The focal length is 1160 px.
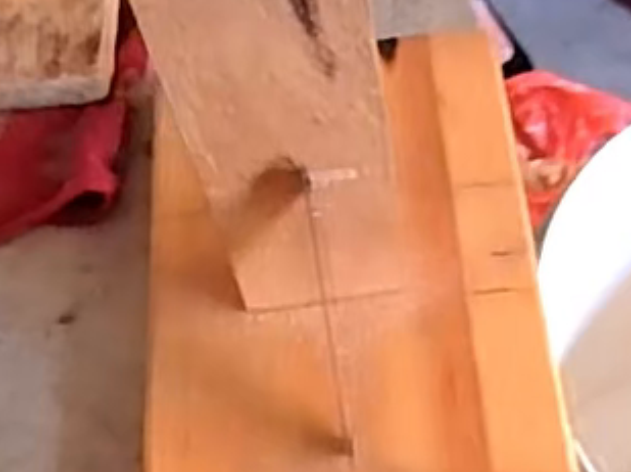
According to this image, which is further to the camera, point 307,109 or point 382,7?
point 382,7

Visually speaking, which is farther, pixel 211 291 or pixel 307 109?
pixel 211 291

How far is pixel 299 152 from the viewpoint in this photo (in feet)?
1.118

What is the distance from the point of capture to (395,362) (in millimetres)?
398

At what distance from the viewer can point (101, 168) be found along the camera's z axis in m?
0.464

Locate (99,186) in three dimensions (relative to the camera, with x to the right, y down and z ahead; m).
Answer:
(-0.082, -0.019, 0.458)

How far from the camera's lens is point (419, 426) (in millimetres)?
385

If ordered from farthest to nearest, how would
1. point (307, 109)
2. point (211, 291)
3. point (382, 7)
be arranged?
point (382, 7) → point (211, 291) → point (307, 109)

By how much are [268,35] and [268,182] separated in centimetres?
6.3

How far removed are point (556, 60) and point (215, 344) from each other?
722 mm

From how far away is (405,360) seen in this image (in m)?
0.398

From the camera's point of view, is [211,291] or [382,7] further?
[382,7]

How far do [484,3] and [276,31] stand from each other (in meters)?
0.789

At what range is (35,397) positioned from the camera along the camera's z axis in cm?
44.2

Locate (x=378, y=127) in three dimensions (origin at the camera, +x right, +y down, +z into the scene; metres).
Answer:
(0.018, -0.031, 0.334)

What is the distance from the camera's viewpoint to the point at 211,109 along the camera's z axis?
32.1 cm

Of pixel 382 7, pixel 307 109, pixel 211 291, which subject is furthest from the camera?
pixel 382 7

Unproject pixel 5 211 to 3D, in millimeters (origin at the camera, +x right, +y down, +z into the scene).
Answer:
(-124, -10, 488)

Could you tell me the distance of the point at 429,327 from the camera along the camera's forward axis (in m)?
0.404

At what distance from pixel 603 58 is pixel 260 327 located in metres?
0.745

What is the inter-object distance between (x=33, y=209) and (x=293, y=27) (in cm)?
22.0

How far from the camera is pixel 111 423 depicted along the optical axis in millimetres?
433

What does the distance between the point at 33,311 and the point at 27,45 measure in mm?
121
